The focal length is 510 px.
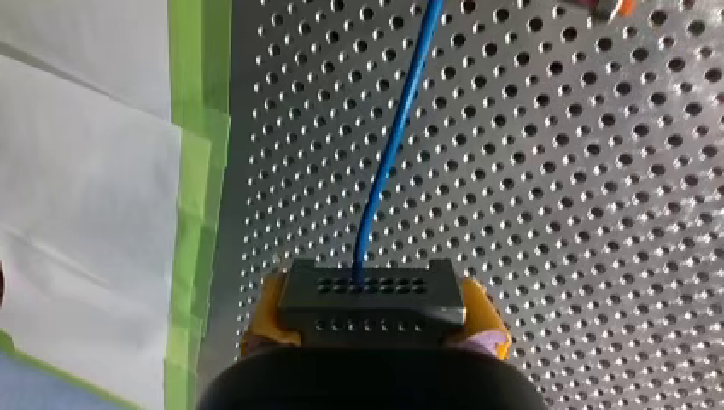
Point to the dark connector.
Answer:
(371, 299)

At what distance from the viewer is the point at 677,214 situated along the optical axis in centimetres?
32.9

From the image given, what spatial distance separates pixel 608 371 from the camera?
0.407m

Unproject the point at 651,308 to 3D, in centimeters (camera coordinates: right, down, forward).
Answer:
(20.5, 6.3, 36.8)

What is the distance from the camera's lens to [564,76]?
308mm

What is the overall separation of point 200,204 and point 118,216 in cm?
10.9

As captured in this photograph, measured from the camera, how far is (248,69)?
14.66 inches

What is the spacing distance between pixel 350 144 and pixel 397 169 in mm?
39

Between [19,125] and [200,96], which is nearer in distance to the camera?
[200,96]

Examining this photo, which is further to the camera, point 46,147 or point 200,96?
point 46,147

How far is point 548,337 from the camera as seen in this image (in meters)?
0.409

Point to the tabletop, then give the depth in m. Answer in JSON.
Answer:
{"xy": [554, 257], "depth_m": 0.371}

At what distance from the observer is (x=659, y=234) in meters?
0.342

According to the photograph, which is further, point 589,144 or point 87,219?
point 87,219

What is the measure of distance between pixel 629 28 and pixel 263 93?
0.239 m

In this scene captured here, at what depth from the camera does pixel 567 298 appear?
38.6cm

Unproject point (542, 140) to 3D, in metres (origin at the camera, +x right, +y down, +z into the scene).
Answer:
(0.115, -0.051, 0.332)

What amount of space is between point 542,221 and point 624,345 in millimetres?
123

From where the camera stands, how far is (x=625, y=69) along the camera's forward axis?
296 millimetres
